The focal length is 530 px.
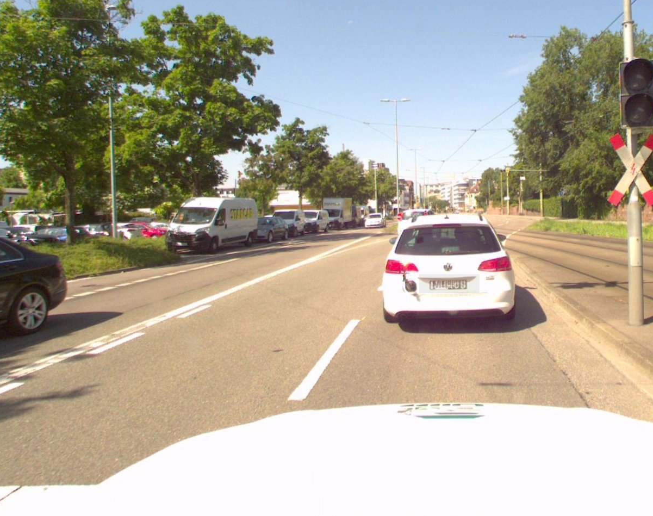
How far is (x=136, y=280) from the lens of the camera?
1500 centimetres

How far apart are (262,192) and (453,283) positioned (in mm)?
34642

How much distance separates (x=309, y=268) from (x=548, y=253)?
287 inches

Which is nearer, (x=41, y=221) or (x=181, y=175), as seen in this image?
(x=181, y=175)

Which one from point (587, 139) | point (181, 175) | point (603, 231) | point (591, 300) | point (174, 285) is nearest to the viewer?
point (591, 300)

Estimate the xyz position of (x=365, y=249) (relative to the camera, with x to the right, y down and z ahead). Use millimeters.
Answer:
(1739, -391, 21908)

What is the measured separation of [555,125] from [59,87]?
39.9m

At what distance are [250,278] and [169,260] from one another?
8.25 meters

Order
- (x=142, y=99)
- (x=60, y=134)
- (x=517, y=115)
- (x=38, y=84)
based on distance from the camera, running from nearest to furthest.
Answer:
(x=60, y=134), (x=38, y=84), (x=142, y=99), (x=517, y=115)

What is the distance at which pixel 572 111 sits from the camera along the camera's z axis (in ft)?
148

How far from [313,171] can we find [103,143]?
2104 centimetres

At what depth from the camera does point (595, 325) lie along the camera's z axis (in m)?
5.90

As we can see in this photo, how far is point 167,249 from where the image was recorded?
75.8ft

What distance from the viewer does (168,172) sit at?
2898 centimetres

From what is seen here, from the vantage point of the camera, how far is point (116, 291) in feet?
41.9

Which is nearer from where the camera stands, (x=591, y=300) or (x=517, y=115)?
(x=591, y=300)

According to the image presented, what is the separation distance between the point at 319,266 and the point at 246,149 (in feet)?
69.2

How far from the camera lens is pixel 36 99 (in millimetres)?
18548

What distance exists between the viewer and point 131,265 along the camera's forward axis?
62.7ft

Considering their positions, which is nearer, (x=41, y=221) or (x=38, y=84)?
(x=38, y=84)

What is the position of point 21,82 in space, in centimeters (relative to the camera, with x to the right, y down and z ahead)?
(-951, -569, 1883)

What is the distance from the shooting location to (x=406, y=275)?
6.16m

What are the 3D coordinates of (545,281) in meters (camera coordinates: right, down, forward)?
(4.17, 0.47, 9.49)
